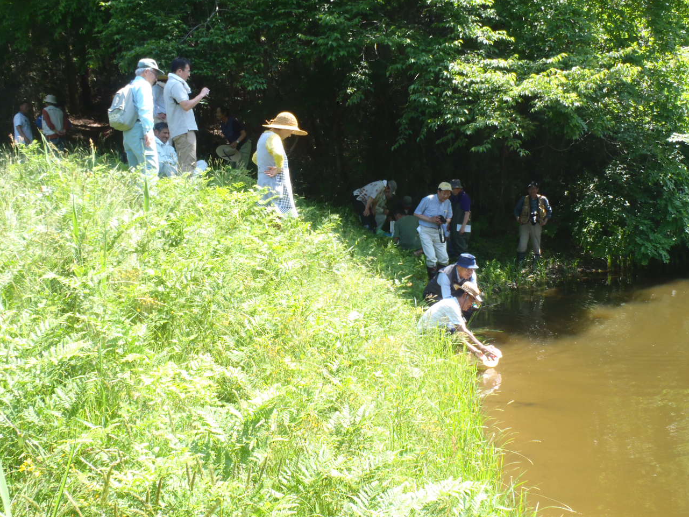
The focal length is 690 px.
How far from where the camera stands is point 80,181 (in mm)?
5835

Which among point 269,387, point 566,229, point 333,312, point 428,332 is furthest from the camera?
point 566,229

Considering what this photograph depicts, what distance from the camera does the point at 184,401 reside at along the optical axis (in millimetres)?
3143

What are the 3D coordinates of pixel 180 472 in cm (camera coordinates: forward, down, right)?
(249, 76, -58)

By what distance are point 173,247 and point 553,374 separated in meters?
5.17

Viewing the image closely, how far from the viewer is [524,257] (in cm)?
1373

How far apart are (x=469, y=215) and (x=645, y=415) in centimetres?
582

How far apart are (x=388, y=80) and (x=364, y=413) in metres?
11.0

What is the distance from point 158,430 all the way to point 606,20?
38.9 ft

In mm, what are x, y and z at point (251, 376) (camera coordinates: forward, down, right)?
(3778, 639, -500)

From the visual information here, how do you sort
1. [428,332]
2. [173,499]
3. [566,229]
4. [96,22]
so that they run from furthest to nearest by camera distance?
[566,229]
[96,22]
[428,332]
[173,499]

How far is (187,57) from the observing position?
10771 millimetres

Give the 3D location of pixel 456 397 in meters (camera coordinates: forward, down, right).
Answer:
(5.58, 1.13, 0.92)

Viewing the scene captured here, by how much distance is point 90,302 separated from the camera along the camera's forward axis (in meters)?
3.63

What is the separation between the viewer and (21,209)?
5.13 m

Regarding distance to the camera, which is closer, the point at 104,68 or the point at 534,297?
the point at 534,297

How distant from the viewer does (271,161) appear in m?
7.36

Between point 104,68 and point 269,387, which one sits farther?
point 104,68

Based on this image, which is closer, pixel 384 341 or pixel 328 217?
pixel 384 341

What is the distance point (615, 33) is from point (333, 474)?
38.2ft

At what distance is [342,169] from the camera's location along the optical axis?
51.6 feet

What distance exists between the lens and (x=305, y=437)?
10.7ft

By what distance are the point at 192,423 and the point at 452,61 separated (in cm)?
916
